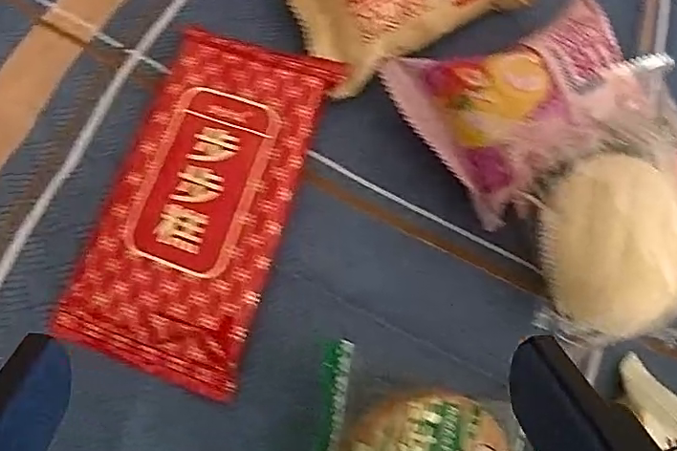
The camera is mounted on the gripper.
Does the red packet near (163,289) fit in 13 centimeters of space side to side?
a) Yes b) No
a
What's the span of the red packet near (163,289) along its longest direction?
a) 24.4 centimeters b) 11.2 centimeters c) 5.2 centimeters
b
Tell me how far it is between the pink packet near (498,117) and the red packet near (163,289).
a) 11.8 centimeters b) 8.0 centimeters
a
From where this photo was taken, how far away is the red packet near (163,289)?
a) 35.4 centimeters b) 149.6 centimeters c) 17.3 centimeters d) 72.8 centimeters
c
